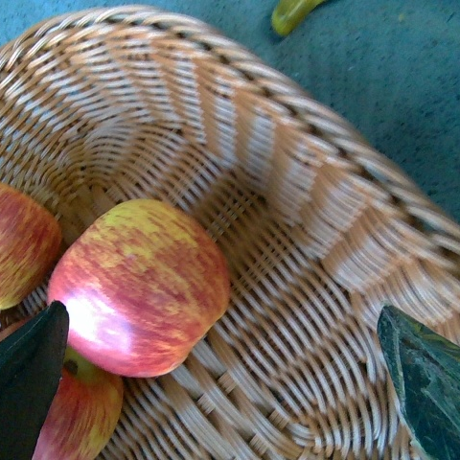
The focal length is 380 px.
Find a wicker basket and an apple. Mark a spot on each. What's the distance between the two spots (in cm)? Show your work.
Wicker basket: pixel (106, 107), depth ≈ 23.5 cm
Apple: pixel (141, 283), depth ≈ 14.2 cm
Difference across the image ≈ 10.1 cm
Depth difference = 23.5 - 14.2 = 9.3 cm
Distance = √(difference across the image² + depth difference²) = √(10.1² + 9.3²) = 13.7 cm
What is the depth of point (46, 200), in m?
0.244
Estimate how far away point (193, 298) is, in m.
0.150
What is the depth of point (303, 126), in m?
0.143
